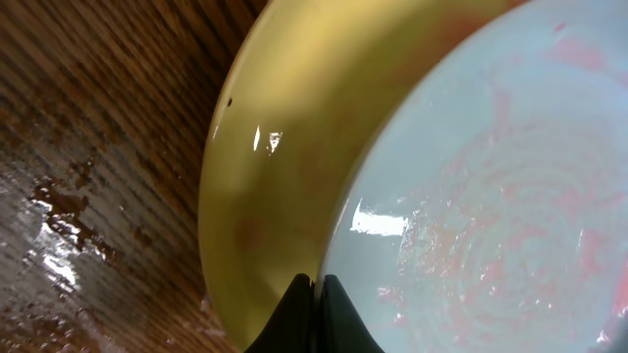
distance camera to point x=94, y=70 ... 84 mm
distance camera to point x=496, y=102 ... 98 mm
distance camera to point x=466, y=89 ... 96 mm
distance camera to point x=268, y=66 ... 91 mm
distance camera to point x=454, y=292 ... 112 mm
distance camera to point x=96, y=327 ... 107 mm
